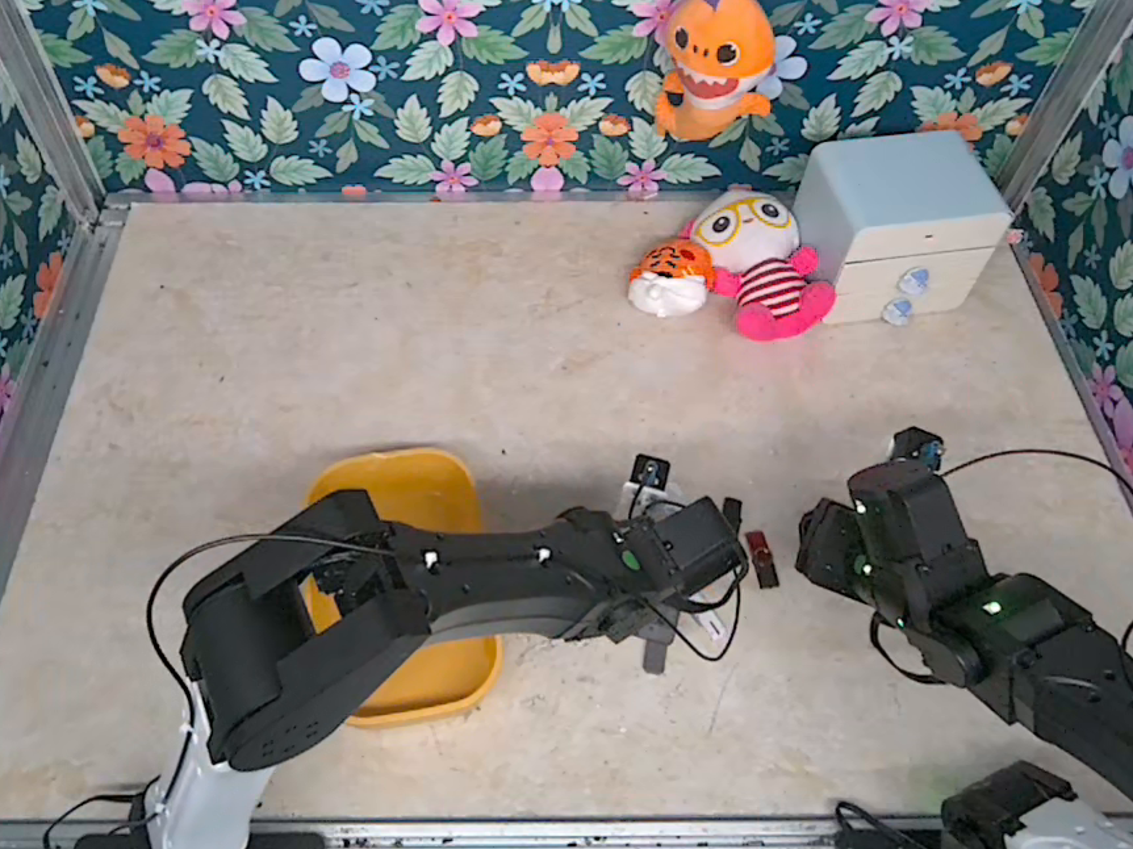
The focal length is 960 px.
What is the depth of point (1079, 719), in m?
0.545
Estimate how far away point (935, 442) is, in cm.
77.0
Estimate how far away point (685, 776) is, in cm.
80.7
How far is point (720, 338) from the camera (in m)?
1.093
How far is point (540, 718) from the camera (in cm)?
83.7
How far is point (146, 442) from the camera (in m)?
1.020
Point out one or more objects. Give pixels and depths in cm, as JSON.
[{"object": "small tiger plush toy", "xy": [673, 275], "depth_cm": 107.6}, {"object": "white mini drawer cabinet", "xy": [897, 228], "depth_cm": 100.8}, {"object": "white pink striped plush doll", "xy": [747, 241], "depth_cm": 109.4}, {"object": "orange dinosaur plush toy", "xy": [720, 42], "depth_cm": 98.2}]
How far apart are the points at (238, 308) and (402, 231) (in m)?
0.222
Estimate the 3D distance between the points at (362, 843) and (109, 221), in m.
0.807
